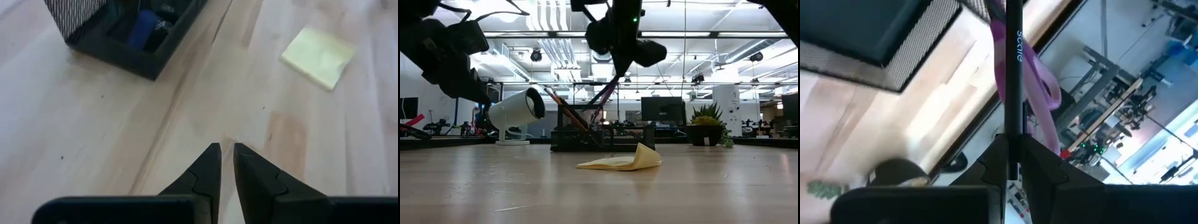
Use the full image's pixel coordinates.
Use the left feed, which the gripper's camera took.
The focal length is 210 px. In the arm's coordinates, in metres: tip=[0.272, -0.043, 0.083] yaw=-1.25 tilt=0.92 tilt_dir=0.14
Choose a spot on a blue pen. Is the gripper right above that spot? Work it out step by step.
Blue pen: at (142, 27)
Where the gripper would land: (199, 188)
Gap right in the image: about -0.067 m
Gap up in the image: about 0.149 m
Image right, in the arm's axes = (cos(yaw), sin(yaw)) = (cos(-1.25), sin(-1.25)) = (0.315, -0.949)
Image up, in the arm's axes = (-sin(yaw), cos(yaw)) = (0.949, 0.315)
Move = gap right * image right + gap up * image up = -0.067 * (0.315, -0.949) + 0.149 * (0.949, 0.315) = (0.120, 0.111) m
Target = tip + move = (0.272, -0.043) + (0.120, 0.111) = (0.392, 0.068) m
Length of the move = sqrt(0.120^2 + 0.111^2) = 0.163 m
Lined up (within 0.02 m)? 0.163 >= 0.02, so no
